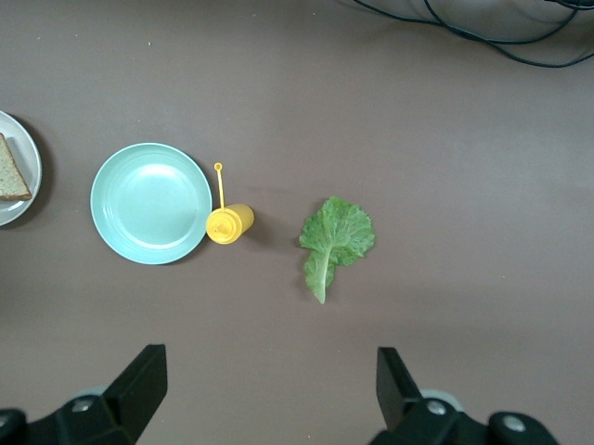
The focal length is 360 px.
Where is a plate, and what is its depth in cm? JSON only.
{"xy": [151, 198], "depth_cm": 59.8}
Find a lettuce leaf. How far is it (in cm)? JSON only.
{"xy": [339, 234], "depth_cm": 59.4}
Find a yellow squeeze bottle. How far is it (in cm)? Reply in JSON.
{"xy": [229, 222], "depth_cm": 45.8}
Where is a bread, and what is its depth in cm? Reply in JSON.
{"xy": [13, 185], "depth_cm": 57.5}
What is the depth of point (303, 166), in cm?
59.9
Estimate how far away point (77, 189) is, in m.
0.602
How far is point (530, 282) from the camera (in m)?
0.619
